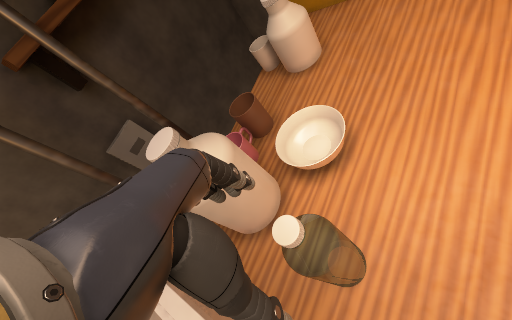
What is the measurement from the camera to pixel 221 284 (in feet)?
0.32

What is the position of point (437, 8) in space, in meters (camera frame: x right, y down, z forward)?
(0.523, -0.437, 0.656)

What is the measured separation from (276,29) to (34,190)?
1281 millimetres

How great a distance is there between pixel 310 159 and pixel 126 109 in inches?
46.11

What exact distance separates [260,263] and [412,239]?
0.34 metres

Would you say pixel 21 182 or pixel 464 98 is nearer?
pixel 464 98

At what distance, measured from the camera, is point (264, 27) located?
1.90 metres

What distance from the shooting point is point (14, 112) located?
98.8 cm

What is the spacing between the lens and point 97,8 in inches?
45.89

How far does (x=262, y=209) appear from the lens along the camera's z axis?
0.57 meters

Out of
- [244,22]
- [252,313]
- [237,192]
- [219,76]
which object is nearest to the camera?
[252,313]

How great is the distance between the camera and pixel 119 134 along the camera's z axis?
50.39 inches

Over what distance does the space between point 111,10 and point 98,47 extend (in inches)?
8.54

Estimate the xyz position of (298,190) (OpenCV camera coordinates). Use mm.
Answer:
(115, 83, 618)

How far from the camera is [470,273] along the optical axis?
14.69 inches

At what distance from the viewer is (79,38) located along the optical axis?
3.691 feet

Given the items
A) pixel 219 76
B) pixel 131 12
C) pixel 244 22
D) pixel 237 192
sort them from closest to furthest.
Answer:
pixel 237 192, pixel 131 12, pixel 219 76, pixel 244 22

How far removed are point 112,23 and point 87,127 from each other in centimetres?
57.4

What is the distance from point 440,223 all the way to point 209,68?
5.515 ft

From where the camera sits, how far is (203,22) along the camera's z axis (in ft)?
5.38

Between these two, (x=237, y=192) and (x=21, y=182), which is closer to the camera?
(x=237, y=192)

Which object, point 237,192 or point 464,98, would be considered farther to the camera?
point 464,98

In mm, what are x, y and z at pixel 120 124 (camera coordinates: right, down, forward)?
(-778, -204, 1307)
